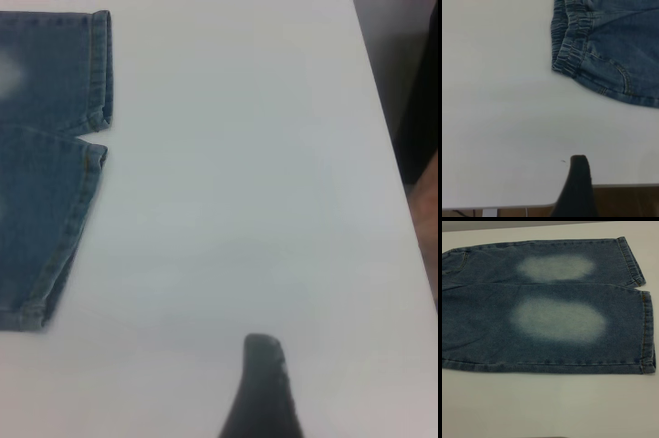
the leg hems located at (90, 164) distance to camera	20.1 inches.
distance to the spot at (129, 66) minus distance to the spot at (0, 298)	6.1 inches.
viewer distance to the spot at (10, 109)	21.6 inches.
range to the spot at (124, 120)	21.7 inches.
nearest pick (the spot at (356, 290), the spot at (18, 98))	The spot at (356, 290).
the spot at (164, 188) range from camera	19.9 inches.
